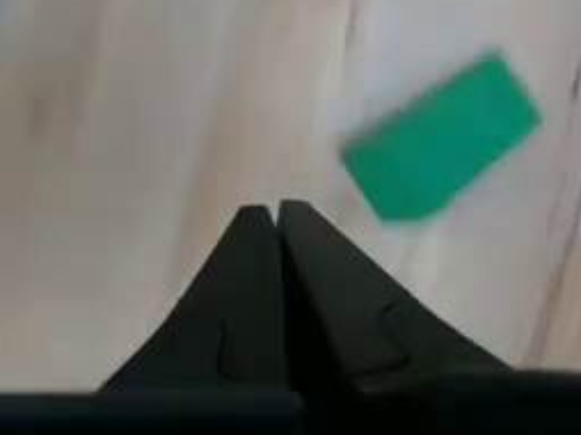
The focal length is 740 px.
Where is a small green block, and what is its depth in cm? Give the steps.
Location: (422, 154)
Edge pixels: (364, 192), (525, 92)
Size in the image = sqrt((525 - 364)^2 + (192 - 92)^2) = 190 px
Actual size ≈ 6.1 cm
Depth = focal length * actual size / size in the image = 740 * 6.1 / 190 = 23.8 cm
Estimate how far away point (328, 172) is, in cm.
24.2
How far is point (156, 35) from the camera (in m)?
0.24
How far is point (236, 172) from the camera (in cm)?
24.2
